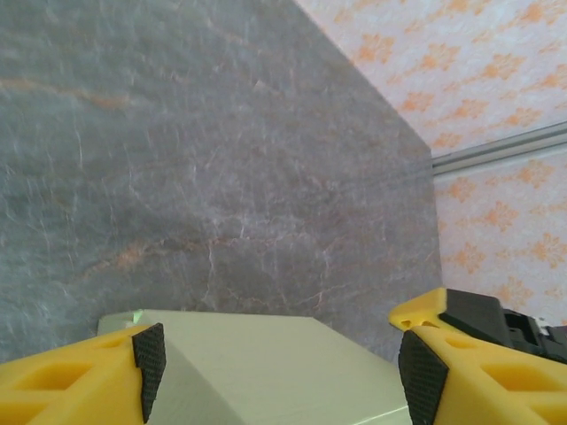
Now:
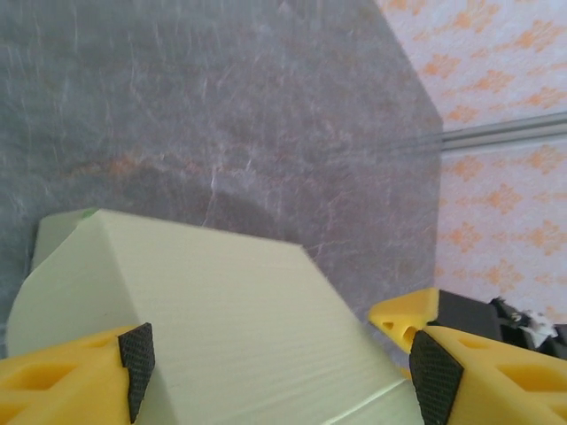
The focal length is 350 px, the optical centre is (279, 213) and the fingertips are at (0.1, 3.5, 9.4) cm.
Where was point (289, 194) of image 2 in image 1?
[283, 251]
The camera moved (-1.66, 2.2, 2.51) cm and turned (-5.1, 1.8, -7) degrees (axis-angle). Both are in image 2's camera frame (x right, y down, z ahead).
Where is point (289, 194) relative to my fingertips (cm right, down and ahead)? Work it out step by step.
Match in image 1: (283, 251)
Lens distortion: small
Without the rotation = (283, 251) rotated by (5.1, -1.8, 7) degrees = (269, 219)
Parallax in y = 219 - 194 = 25 px
Pixels from centre = 219 - 213 = 6 px
Depth = (focal length * move down - pixels from centre * move ahead) / parallax = (350 * 2.2 - 6 * 2.51) / 25 = (770 - 15.06) / 25 = 754.94 / 25 = 30.2 cm
Right of the camera = (x - centre x) * depth / focal length = (289 - 279) * 30.2 / 350 = 0.9 cm
Down from the camera = (y - centre y) * depth / focal length = (194 - 213) * 30.2 / 350 = -1.6 cm
From the fingertips = (right, down, depth) - fingertips = (0.9, -1.6, 30.2) - (0.1, 3.5, 9.4) = (0.8, -5.1, 20.8) cm
Would closing now pinch that exact spot? no
